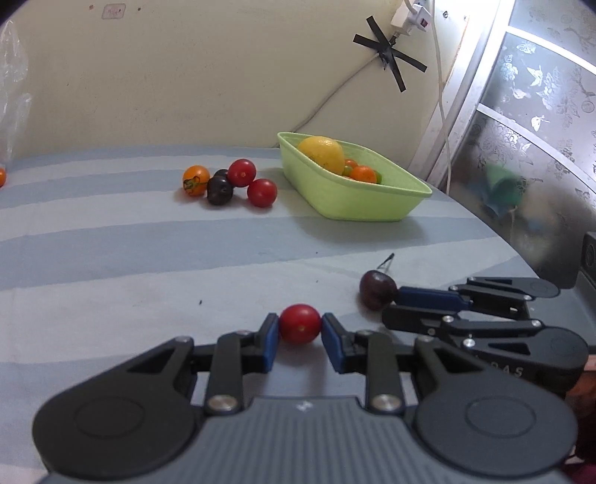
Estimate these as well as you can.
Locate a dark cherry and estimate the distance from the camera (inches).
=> (x=376, y=289), 7.6 in
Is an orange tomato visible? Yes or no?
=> Yes
